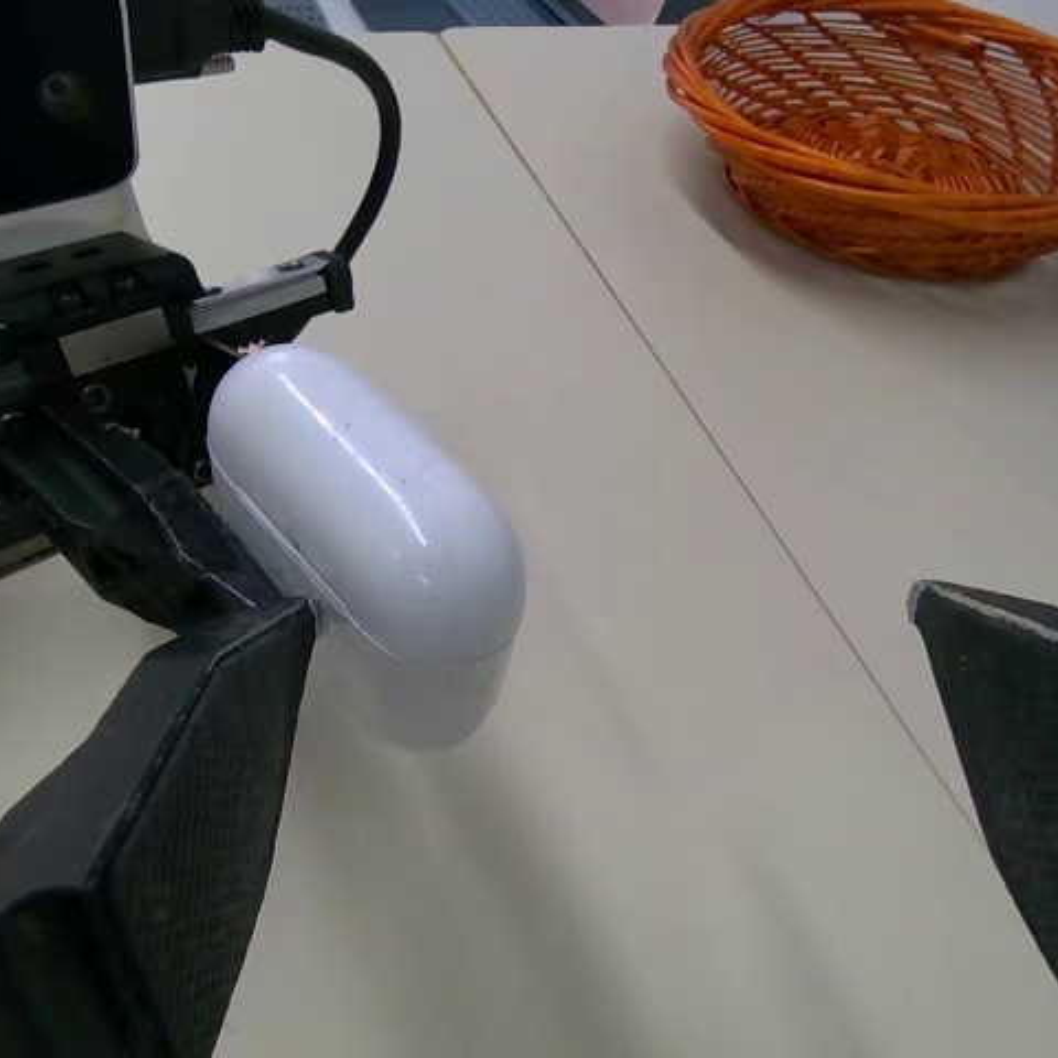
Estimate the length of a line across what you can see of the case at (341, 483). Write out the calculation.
Physical size ≈ 5.6 cm
Edges: (256, 358), (492, 704)
Apparent size = √((492 − 256)² + (704 − 358)²) = 419 px
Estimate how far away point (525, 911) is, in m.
0.229
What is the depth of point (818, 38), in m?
0.579
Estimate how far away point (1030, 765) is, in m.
0.079
